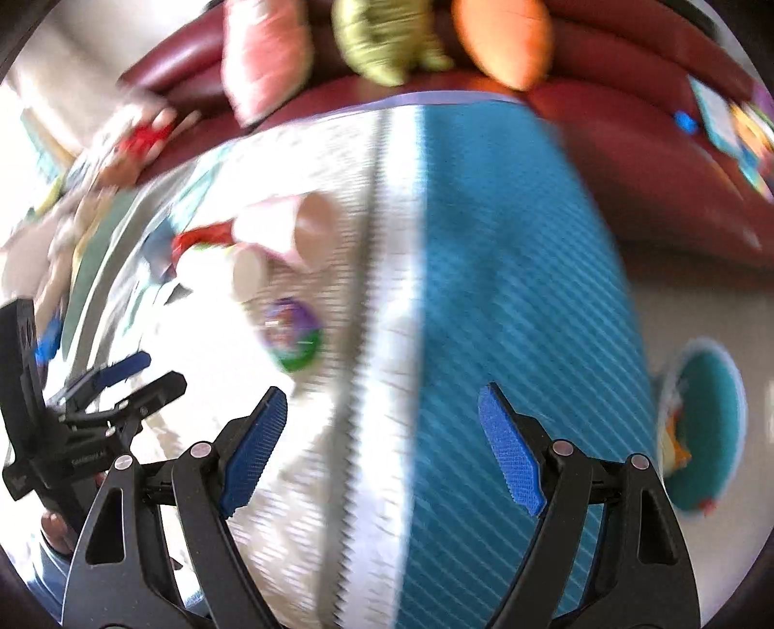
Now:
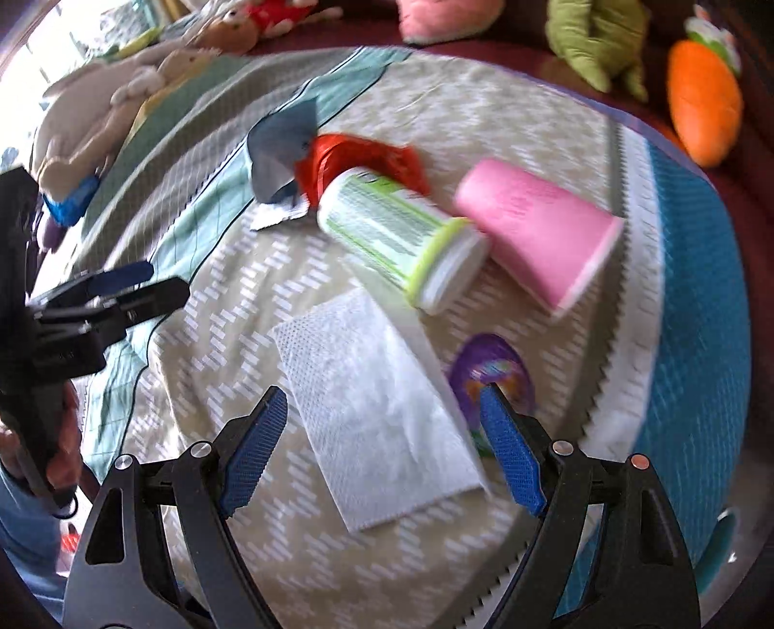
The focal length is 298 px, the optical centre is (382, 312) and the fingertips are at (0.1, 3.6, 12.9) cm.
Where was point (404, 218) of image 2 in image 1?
[216, 260]
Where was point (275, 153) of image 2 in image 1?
[158, 255]
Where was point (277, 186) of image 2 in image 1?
[162, 272]
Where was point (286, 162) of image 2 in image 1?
[165, 258]
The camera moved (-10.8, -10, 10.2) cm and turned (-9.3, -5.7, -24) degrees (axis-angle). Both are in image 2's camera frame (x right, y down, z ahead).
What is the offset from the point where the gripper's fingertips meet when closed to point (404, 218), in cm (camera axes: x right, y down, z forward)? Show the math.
Same point in image 1: (216, 260)
Lens distortion: too large to triangulate
Depth by eye ≈ 14.1 cm
Right of the camera ≈ 1.1 cm
Down from the camera ≈ -4.6 cm
Offset = (right, down, depth) - fingertips = (1.1, -4.6, 14.1) - (0.1, 3.6, 12.9) = (1.0, -8.2, 1.2) cm
If I closed now, would that point be between the fingertips? no
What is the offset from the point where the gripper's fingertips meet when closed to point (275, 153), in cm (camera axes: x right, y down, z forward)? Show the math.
Same point in image 1: (158, 255)
Lens distortion: too large to triangulate
Depth by eye ≈ 17.8 cm
Right of the camera ≈ -7.5 cm
Down from the camera ≈ -11.1 cm
Offset = (right, down, depth) - fingertips = (-7.5, -11.1, 17.8) - (0.1, 3.6, 12.9) = (-7.6, -14.7, 4.9) cm
If I closed now, would that point be between the fingertips? no
